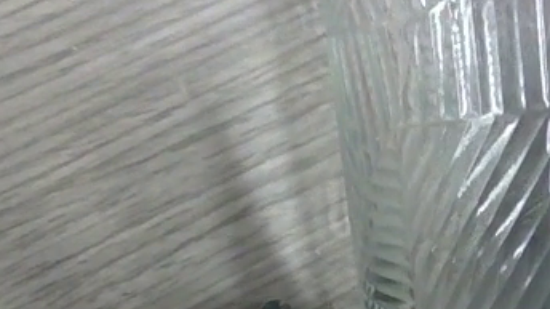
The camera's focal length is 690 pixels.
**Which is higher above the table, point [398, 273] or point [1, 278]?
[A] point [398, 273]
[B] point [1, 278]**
A

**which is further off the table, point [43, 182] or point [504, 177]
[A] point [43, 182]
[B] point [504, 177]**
B

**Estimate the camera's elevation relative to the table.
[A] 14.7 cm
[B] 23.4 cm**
A

